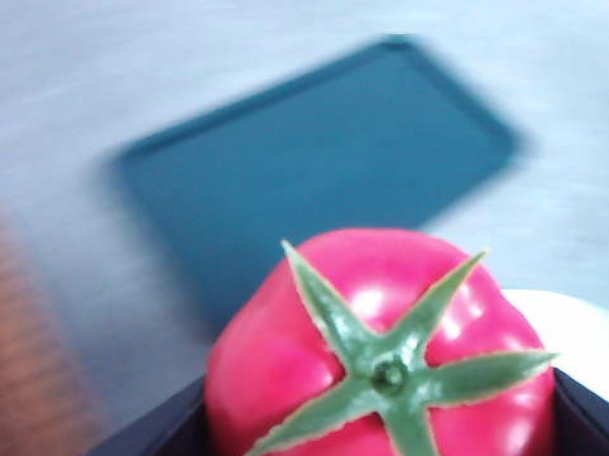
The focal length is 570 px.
Right now, the tomato seen at (382, 452) is 2.2 centimeters from the gripper tips.
